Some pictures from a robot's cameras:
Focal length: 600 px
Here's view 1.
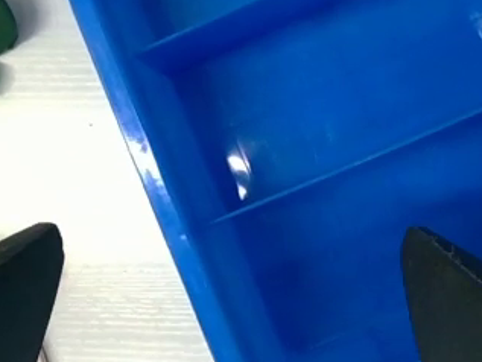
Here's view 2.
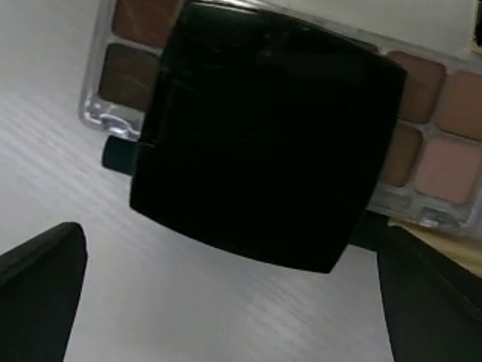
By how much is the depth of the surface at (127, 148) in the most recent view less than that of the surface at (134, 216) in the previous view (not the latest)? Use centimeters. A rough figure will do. 14 centimetres
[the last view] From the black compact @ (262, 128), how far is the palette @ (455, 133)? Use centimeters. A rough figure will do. roughly 6 centimetres
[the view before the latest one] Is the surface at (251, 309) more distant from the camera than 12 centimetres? yep
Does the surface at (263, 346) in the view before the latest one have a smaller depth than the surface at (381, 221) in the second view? nope
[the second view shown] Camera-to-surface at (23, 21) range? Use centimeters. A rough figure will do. roughly 19 centimetres
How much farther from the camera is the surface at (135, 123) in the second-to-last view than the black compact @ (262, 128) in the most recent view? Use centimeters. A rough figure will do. 8 centimetres
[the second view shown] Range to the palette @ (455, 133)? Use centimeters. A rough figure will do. roughly 18 centimetres
